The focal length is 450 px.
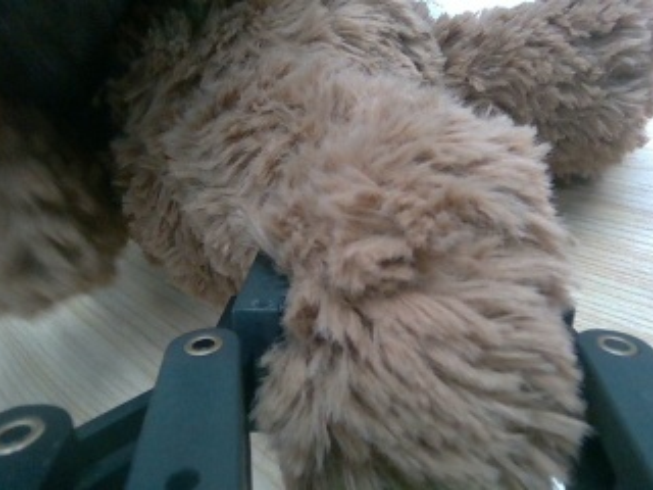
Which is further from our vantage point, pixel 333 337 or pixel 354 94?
pixel 354 94

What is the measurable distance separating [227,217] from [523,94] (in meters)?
0.131

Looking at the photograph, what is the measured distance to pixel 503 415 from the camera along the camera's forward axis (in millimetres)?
61

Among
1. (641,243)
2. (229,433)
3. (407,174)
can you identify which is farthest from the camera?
(641,243)

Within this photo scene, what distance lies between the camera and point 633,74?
16.4 centimetres

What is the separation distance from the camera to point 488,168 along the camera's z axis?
74 mm

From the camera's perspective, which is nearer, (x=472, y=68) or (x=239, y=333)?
(x=239, y=333)

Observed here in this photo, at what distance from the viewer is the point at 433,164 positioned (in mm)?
75

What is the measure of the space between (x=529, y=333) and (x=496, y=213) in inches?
0.75

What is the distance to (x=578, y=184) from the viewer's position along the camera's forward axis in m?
0.185

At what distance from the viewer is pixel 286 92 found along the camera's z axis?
0.314ft

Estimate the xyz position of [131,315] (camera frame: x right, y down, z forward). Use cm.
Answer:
(-9.0, 3.2, 20.8)

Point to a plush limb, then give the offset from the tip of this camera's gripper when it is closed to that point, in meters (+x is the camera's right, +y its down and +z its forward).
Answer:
(423,337), offset (0.001, 0.007, -0.046)

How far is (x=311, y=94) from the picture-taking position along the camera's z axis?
9.4 cm

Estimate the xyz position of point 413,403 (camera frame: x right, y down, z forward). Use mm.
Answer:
(12, 22, 62)

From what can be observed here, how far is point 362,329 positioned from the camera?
68 millimetres

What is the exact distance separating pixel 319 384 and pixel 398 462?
0.052 feet

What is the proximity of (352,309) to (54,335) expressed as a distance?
198mm
